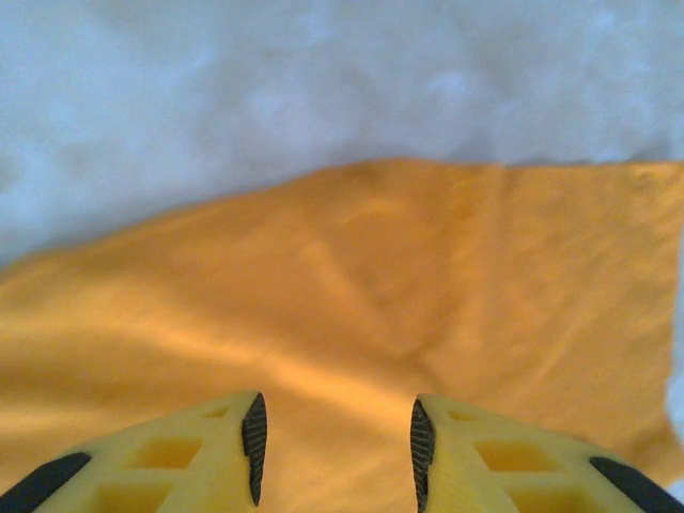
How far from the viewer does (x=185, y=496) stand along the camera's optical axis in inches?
2.18

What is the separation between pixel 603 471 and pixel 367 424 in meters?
0.12

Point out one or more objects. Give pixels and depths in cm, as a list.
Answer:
- orange cloth (374,267): 17.1 cm

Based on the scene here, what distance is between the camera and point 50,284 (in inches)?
5.63

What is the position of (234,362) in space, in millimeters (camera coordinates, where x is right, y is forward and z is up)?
(-38, 160, -39)

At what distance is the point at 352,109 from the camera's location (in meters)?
0.16

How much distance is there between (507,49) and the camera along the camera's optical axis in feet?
0.58

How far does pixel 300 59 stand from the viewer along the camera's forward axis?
0.516 feet

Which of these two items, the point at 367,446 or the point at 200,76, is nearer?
the point at 200,76

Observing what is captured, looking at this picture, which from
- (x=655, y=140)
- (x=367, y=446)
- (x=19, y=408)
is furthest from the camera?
(x=655, y=140)

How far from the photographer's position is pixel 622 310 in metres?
0.20

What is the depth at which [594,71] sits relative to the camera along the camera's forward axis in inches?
7.47

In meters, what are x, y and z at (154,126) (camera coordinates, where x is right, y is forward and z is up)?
(-0.063, 0.147, 0.047)

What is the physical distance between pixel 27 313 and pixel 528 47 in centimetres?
22.2

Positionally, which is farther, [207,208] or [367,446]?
[367,446]

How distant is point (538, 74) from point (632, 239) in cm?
9.3

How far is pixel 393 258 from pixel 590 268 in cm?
10.0

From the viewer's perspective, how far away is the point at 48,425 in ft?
0.48
